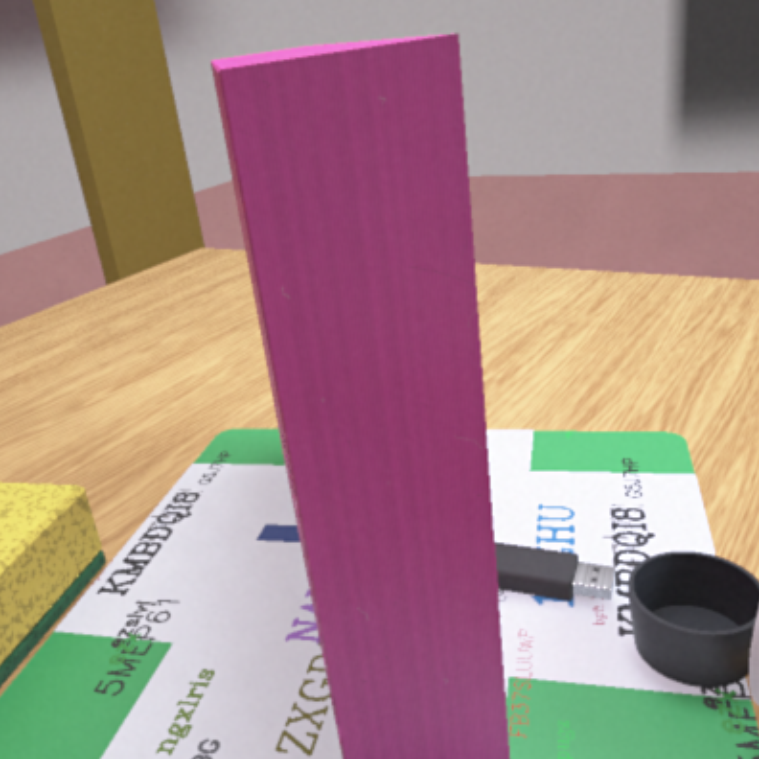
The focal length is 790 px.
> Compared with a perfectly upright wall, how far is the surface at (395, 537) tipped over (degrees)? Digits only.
0
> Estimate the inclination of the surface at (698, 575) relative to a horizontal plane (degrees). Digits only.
85
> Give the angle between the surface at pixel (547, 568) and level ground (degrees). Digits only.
2
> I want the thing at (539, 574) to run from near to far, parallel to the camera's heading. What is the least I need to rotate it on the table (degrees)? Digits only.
66
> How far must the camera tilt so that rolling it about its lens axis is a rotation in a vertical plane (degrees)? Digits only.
24
